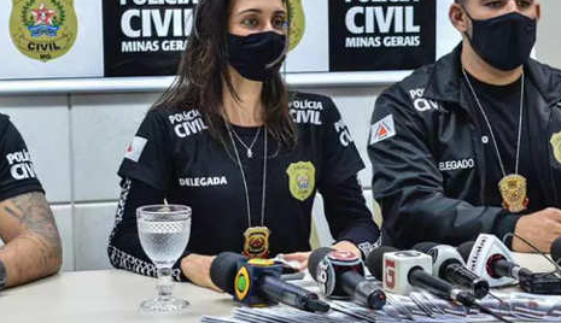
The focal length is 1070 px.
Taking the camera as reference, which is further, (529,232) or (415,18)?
(415,18)

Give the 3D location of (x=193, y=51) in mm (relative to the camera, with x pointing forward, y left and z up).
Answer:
(2743, 222, 283)

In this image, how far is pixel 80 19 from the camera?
3383 millimetres

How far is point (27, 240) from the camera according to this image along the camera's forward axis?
223 cm

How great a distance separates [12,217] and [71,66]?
1.01 m

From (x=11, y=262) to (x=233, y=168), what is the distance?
2.28ft

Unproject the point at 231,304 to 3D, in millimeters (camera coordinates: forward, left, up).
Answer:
(1914, 87, -254)

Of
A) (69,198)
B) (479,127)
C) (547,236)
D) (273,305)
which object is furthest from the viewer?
(69,198)

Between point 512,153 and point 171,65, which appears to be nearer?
point 512,153

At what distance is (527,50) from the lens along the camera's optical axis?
2.80 m

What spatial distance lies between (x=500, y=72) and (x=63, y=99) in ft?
4.53

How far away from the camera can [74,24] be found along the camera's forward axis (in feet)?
11.1

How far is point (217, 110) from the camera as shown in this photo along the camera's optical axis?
268 cm

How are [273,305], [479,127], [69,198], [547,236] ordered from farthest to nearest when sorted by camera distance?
[69,198]
[479,127]
[547,236]
[273,305]

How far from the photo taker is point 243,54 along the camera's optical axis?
8.71ft

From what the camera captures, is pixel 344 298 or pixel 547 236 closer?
pixel 344 298

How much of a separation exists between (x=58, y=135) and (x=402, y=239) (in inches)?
50.1

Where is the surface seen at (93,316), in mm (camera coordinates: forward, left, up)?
(1846, 318, -264)

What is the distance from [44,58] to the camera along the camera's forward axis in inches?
133

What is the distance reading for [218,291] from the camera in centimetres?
202

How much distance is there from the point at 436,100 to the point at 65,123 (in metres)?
1.23

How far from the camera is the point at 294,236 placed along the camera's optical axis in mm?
2736

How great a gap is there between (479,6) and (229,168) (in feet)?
2.66
